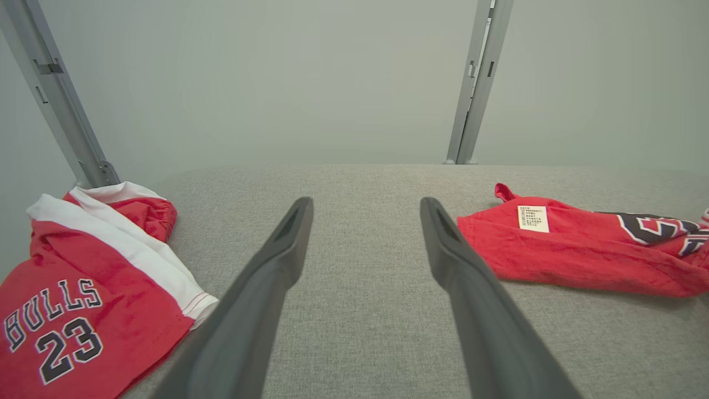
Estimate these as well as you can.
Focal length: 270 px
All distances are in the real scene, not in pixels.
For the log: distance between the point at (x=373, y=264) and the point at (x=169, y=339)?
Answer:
~6.6 in
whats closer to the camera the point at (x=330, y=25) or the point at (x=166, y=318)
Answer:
the point at (x=166, y=318)
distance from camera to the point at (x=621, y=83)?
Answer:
~25.8 in
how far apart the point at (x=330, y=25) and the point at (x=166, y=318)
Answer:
~23.9 in
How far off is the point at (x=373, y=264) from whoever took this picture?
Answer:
~10.1 in
